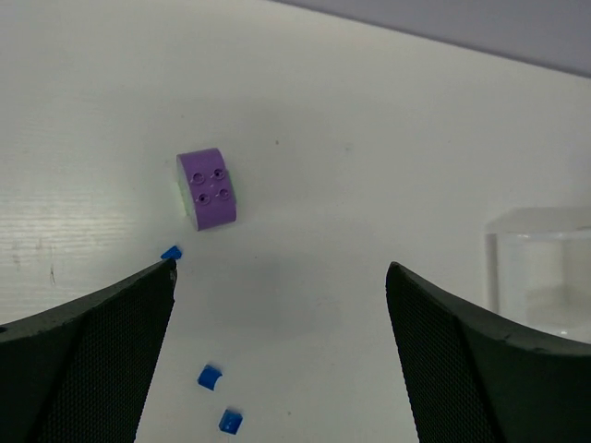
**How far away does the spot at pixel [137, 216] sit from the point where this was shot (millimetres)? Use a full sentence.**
Along the camera's viewing axis, the spot at pixel [137, 216] is 309 millimetres out.

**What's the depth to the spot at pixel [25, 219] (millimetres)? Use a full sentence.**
The spot at pixel [25, 219] appears at a camera distance of 278 millimetres.

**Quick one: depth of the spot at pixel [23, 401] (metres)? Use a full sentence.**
In camera coordinates, the spot at pixel [23, 401] has a depth of 0.067 metres.

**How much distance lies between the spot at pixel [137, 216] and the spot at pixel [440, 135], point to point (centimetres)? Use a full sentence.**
The spot at pixel [137, 216] and the spot at pixel [440, 135] sit about 35.9 centimetres from each other.

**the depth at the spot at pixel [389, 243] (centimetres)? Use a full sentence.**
From where the picture was taken, the spot at pixel [389, 243] is about 40.9 centimetres away.

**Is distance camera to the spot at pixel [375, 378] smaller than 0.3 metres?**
No.

